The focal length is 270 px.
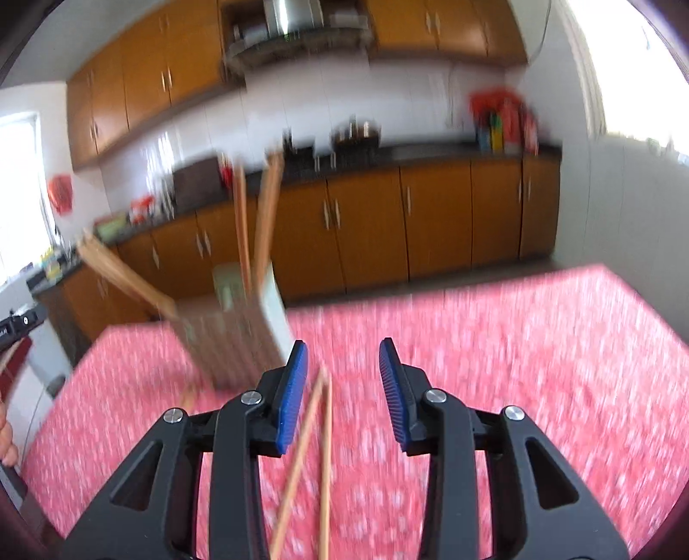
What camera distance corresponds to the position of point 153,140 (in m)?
1.54

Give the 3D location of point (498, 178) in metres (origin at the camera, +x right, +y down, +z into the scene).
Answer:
(0.893, -0.588, 1.266)

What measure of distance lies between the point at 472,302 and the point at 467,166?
116.2 cm

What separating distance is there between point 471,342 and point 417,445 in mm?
308

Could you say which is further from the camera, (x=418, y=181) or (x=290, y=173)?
(x=290, y=173)

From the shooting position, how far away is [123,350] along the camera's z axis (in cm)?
41.6

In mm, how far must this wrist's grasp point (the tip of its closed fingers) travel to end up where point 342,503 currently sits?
169

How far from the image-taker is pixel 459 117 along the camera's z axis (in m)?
1.58

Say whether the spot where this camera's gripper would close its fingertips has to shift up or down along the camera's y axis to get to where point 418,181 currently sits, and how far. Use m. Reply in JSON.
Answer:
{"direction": "up", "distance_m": 0.552}

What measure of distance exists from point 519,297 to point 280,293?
1376mm

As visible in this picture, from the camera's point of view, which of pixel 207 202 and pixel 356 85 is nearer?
pixel 207 202

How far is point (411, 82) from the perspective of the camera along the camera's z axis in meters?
1.47

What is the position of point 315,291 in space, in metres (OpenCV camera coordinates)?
(-0.168, 0.070, 1.586)

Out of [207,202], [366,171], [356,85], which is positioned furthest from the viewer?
[356,85]

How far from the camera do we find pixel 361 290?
1.59m

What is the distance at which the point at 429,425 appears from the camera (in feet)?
0.22

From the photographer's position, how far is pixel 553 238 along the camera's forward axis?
1.45m

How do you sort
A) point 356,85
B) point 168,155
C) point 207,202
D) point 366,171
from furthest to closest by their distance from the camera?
point 168,155 → point 356,85 → point 207,202 → point 366,171

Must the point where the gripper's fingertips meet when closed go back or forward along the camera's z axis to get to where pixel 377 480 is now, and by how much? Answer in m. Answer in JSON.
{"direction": "forward", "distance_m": 0.063}

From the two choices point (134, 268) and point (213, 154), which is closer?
point (134, 268)

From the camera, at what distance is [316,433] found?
0.817ft

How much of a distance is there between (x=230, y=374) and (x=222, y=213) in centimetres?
124.9

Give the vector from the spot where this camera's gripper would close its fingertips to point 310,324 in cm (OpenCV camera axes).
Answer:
(-5.5, 3.4, 29.4)

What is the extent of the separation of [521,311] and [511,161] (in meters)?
1.33

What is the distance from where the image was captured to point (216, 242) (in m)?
1.39

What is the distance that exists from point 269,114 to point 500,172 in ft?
5.09

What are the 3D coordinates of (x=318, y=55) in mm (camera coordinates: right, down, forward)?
(-174, -1529, 1329)
